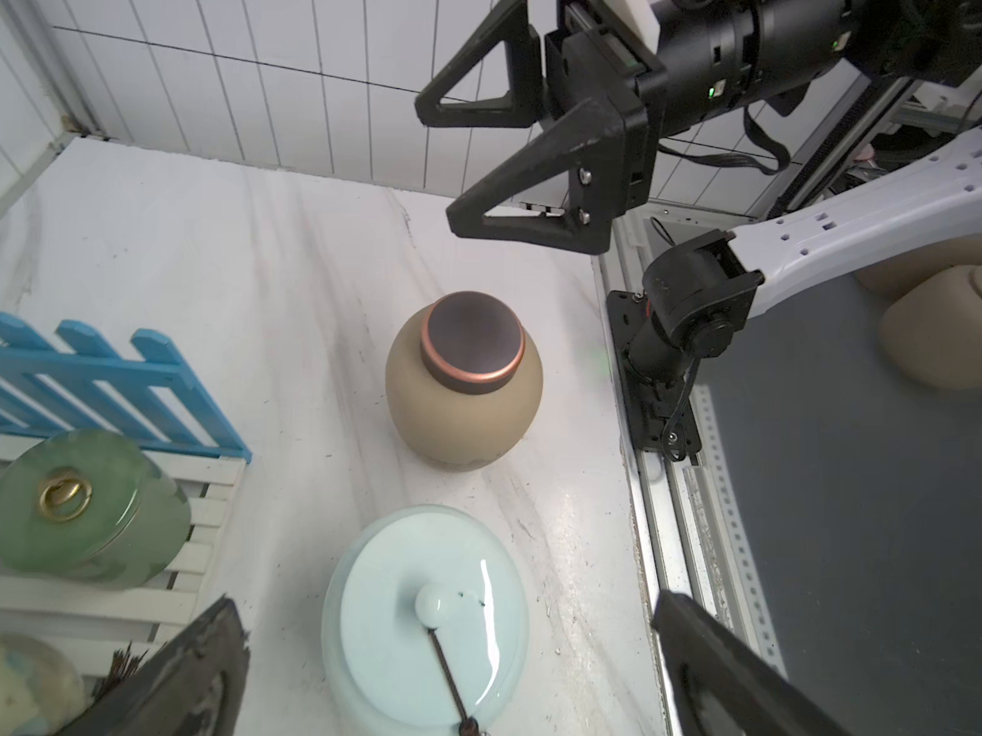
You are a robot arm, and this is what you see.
Weighing the green canister against the tan jar at (465, 362), the one closer to the hand is the tan jar.
